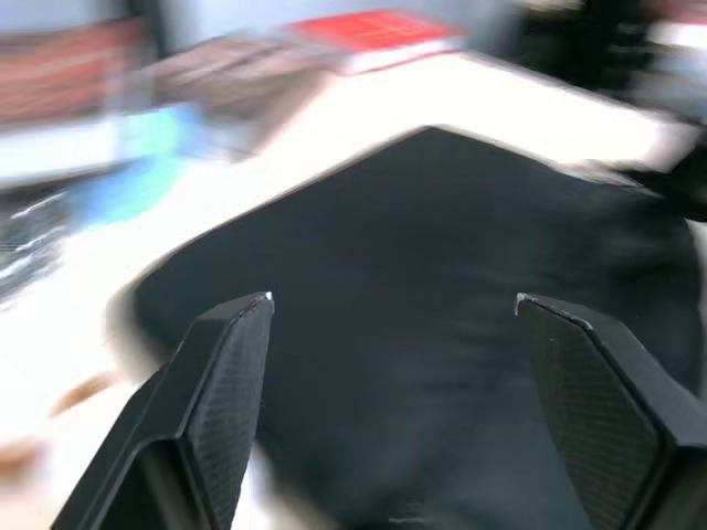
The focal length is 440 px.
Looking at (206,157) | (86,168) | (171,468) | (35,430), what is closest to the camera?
(171,468)

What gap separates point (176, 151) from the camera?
41.5cm

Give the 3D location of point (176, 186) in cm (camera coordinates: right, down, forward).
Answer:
(-16.1, -6.9, 39.6)

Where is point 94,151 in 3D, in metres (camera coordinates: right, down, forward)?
(-0.184, -0.078, 0.307)

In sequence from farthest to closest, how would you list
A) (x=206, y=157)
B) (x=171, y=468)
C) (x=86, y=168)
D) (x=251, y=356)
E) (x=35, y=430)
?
1. (x=206, y=157)
2. (x=86, y=168)
3. (x=35, y=430)
4. (x=251, y=356)
5. (x=171, y=468)

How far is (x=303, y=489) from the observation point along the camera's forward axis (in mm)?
193

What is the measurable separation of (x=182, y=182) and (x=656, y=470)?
415 mm

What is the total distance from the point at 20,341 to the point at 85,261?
77 millimetres

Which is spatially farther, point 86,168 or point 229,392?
point 86,168

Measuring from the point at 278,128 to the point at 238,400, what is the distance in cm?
43.6

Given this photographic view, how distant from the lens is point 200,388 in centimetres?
6.4

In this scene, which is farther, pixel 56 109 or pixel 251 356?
pixel 56 109

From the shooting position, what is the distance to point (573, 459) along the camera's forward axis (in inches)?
3.04

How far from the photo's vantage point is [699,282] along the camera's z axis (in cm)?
28.1

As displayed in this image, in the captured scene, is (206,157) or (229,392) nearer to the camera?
(229,392)

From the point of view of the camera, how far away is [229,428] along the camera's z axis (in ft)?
0.232

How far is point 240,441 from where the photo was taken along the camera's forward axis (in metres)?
0.075

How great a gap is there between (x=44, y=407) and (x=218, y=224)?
0.581 feet

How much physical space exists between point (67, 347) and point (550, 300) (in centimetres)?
26.7

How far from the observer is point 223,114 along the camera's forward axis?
1.520ft

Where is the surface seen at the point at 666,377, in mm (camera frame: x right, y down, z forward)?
(48, 18, 65)

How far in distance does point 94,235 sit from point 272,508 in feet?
0.855

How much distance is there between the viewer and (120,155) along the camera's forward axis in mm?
319
